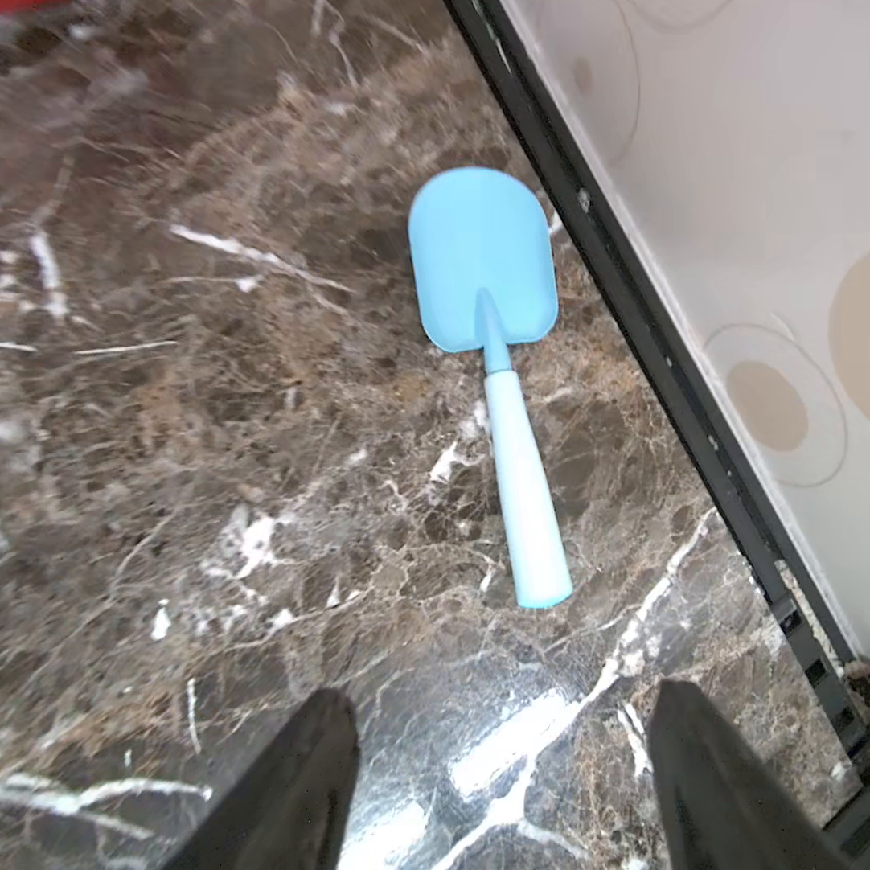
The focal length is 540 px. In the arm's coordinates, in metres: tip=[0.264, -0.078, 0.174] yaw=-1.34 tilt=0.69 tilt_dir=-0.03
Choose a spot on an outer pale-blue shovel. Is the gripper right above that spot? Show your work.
Outer pale-blue shovel: pixel (483, 264)
Going straight down, the gripper lands at: (433, 591)
Gap right in the image ≈ 0.017 m
Gap up in the image ≈ 0.145 m
Image right, in the arm's axes = (cos(yaw), sin(yaw)) = (cos(-1.34), sin(-1.34)) = (0.229, -0.973)
Image up, in the arm's axes = (-sin(yaw), cos(yaw)) = (0.973, 0.229)
Move = gap right * image right + gap up * image up = 0.017 * (0.229, -0.973) + 0.145 * (0.973, 0.229) = (0.145, 0.017) m
New position = tip + move = (0.264, -0.078) + (0.145, 0.017) = (0.409, -0.061) m
Length of the move = sqrt(0.145^2 + 0.017^2) = 0.146 m
Lined up (within 0.02 m)? 0.146 >= 0.02, so no
